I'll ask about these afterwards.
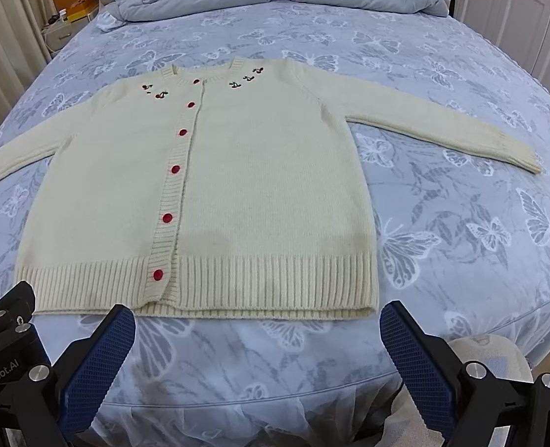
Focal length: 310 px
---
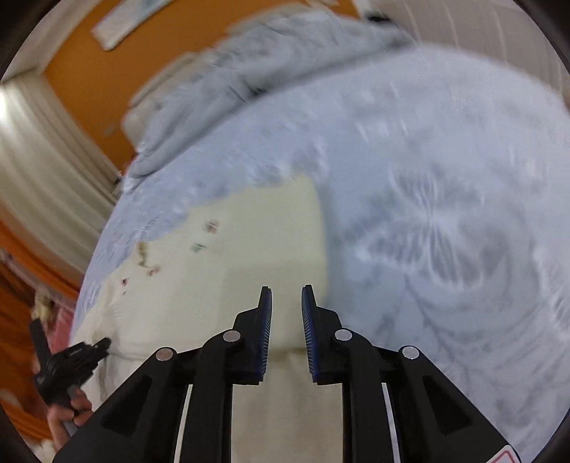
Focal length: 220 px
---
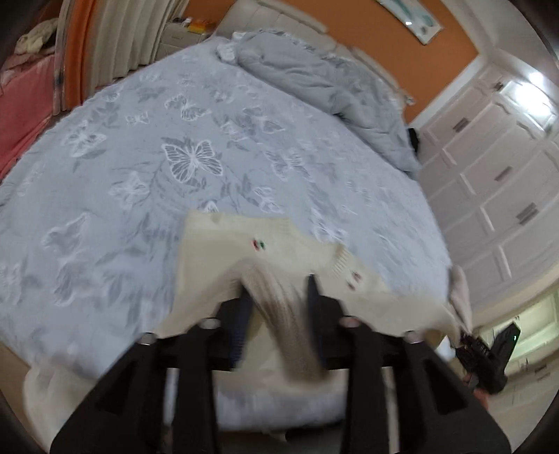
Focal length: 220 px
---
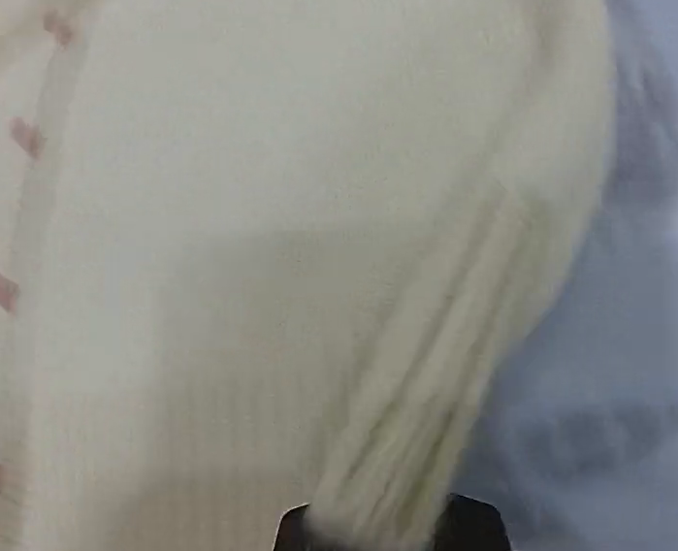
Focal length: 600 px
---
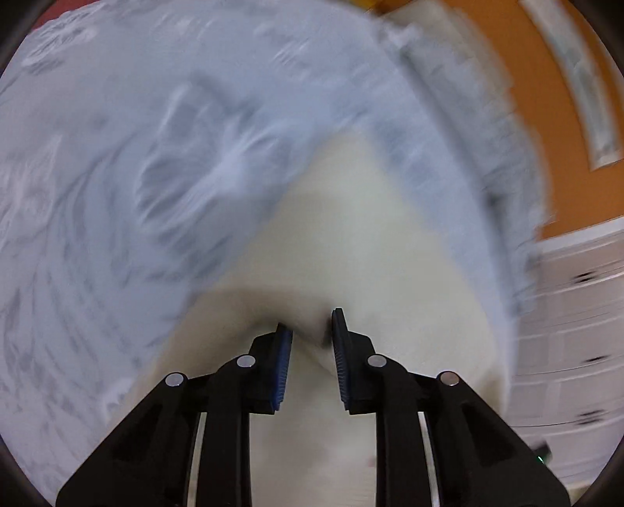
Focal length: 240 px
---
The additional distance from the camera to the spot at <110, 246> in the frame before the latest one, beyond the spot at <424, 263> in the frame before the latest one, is 6.0 centimeters.
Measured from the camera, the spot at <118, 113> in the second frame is 124.0 centimeters away.
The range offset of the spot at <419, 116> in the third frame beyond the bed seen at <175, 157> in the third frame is 155.0 centimeters.
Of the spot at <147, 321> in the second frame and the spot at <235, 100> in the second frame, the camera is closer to the spot at <147, 321> in the second frame.
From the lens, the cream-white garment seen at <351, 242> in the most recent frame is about 19.1 centimeters away.
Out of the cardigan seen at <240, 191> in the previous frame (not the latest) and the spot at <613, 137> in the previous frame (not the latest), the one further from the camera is the cardigan seen at <240, 191> in the previous frame (not the latest).
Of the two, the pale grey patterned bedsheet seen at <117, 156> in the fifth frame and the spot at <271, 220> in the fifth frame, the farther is the spot at <271, 220> in the fifth frame.
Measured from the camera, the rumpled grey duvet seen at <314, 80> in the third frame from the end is 95.7 centimeters away.
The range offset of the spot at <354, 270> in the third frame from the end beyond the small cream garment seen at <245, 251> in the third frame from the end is 11.2 centimeters.
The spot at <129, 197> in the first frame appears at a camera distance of 37.3 centimeters.
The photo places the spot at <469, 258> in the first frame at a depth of 32.0 centimeters.
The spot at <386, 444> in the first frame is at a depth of 18.5 centimeters.
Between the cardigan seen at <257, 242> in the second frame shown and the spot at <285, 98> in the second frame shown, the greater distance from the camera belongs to the spot at <285, 98> in the second frame shown.
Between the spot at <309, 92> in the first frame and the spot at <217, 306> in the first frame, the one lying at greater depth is the spot at <309, 92> in the first frame.
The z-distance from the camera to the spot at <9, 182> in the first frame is 41.2 centimeters.
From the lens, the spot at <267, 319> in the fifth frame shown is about 13.6 centimeters away.
